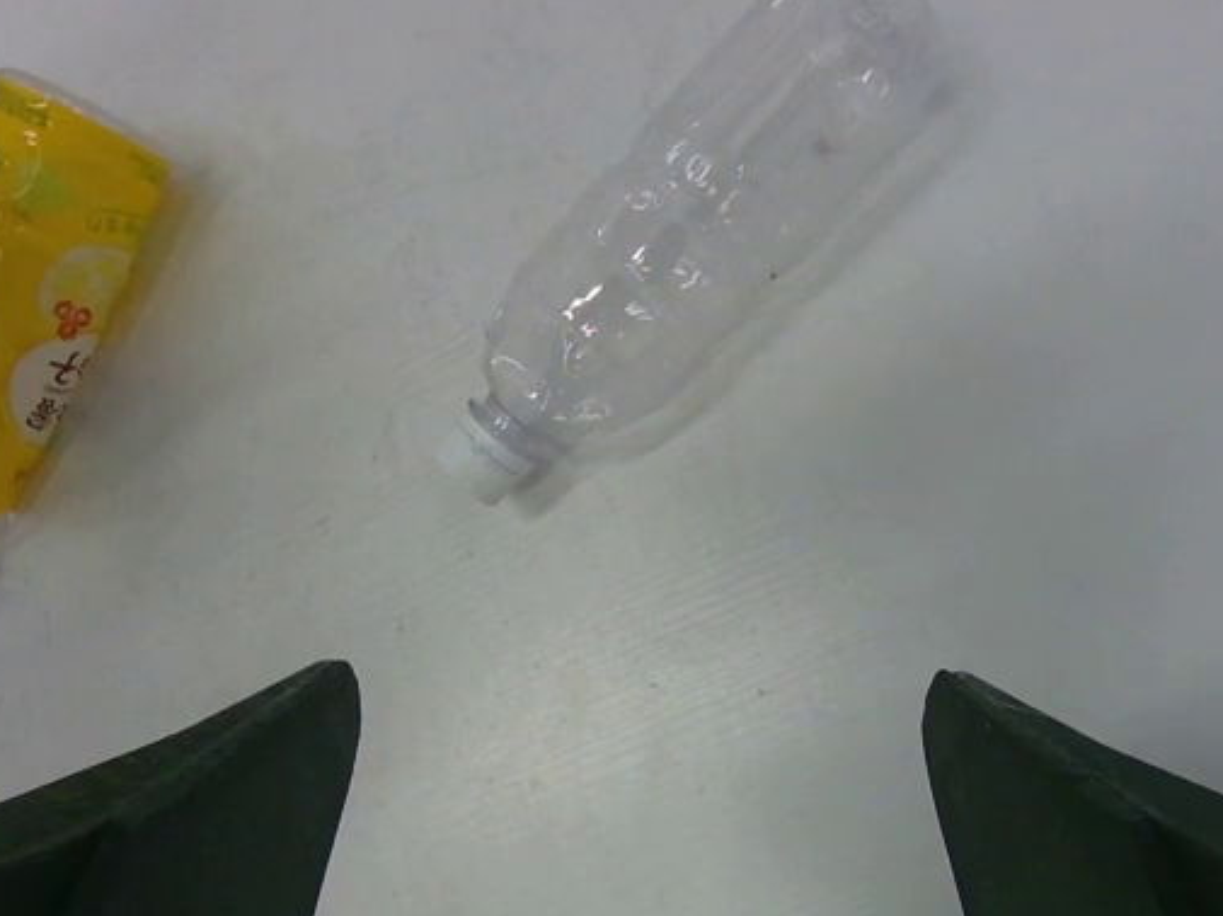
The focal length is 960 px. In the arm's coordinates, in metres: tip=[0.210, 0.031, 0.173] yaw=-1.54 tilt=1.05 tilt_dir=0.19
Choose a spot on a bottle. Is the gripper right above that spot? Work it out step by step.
Bottle: at (747, 170)
Where the gripper would land: (787, 709)
Offset right in the picture ≈ -0.007 m
Offset up in the picture ≈ 0.178 m
Picture right, in the arm's axes = (cos(yaw), sin(yaw)) = (cos(-1.54), sin(-1.54)) = (0.031, -1.000)
Picture up, in the arm's axes = (-sin(yaw), cos(yaw)) = (1.000, 0.031)
Move = offset right × picture right + offset up × picture up = -0.007 × (0.031, -1.000) + 0.178 × (1.000, 0.031) = (0.178, 0.013) m
Target = tip + move = (0.210, 0.031) + (0.178, 0.013) = (0.388, 0.044) m
Length of the move = √(0.178² + 0.013²) = 0.178 m
Lined up (within 0.02 m)? 0.178 ≥ 0.02, so no
